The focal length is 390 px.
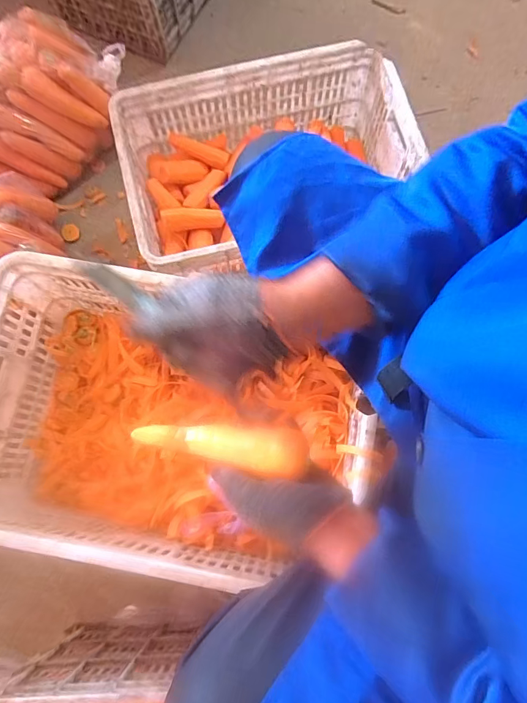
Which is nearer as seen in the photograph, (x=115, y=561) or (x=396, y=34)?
(x=115, y=561)

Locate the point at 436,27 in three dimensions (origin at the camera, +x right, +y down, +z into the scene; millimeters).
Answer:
(472, -863, 1170)

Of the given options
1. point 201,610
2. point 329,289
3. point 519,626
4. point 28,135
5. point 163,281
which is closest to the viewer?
point 519,626

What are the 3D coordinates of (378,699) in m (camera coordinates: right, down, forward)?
(0.094, 0.285, 0.283)

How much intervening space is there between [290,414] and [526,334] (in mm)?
508

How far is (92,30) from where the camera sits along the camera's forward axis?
1225 mm

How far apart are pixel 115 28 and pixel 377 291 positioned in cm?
127.3

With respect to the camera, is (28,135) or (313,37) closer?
(28,135)

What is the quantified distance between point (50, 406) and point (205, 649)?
59.3cm

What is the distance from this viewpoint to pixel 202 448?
37.6 cm

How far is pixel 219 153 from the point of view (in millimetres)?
888

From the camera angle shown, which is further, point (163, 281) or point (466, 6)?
point (466, 6)

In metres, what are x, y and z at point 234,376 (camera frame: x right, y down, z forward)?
(-0.023, 0.024, 0.319)

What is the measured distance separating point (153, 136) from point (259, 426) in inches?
24.97

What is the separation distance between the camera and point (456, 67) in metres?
1.14

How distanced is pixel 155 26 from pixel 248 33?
0.26 m

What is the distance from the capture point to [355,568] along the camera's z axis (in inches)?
11.72

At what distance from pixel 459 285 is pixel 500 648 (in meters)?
0.21

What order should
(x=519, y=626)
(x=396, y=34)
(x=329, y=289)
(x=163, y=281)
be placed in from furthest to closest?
(x=396, y=34), (x=163, y=281), (x=329, y=289), (x=519, y=626)

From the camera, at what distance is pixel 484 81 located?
1.14 m

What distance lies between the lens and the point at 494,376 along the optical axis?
0.20 meters

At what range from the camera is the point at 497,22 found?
46.29 inches

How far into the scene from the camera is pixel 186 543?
1.960 ft
